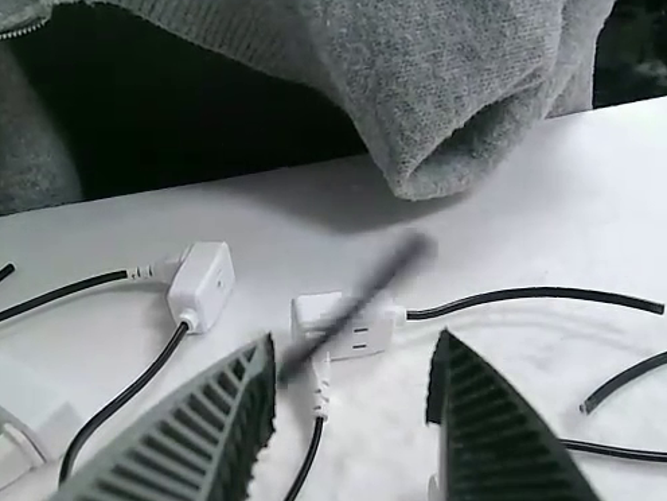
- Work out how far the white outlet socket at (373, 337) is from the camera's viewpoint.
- That's 264mm.
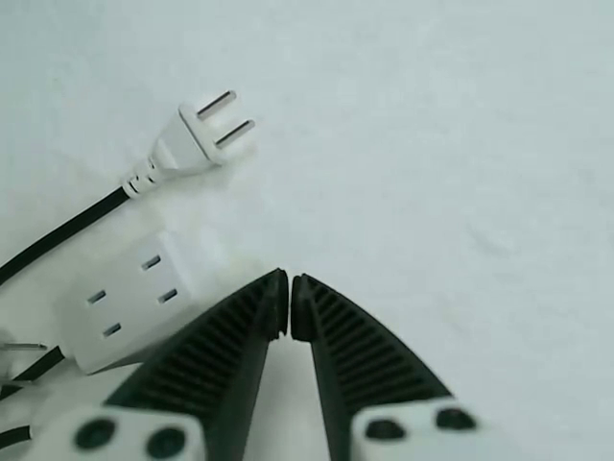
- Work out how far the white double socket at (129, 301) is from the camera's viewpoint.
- That's 140mm.
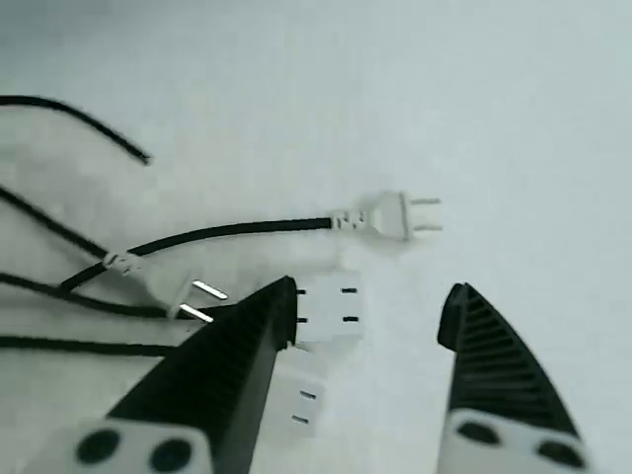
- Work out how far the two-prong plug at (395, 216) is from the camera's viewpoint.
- That's 214mm.
